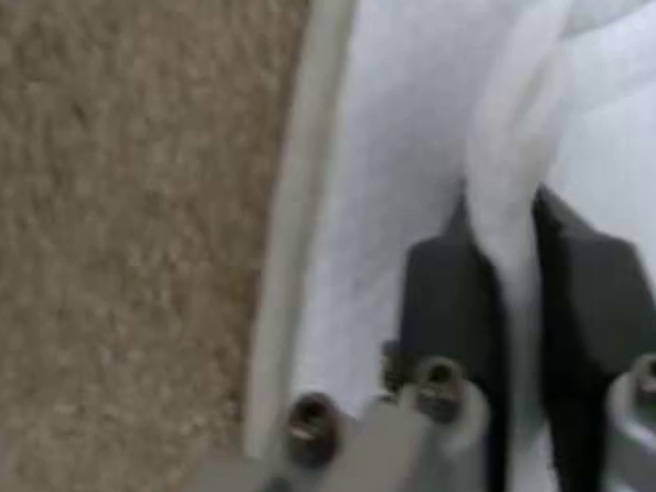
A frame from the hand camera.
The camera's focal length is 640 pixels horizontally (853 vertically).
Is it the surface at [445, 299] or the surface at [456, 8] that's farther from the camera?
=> The surface at [456, 8].
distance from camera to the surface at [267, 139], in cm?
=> Around 13.1 cm.
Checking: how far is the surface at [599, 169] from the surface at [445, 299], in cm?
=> Around 5.5 cm.
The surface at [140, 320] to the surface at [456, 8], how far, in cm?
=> Around 7.5 cm.
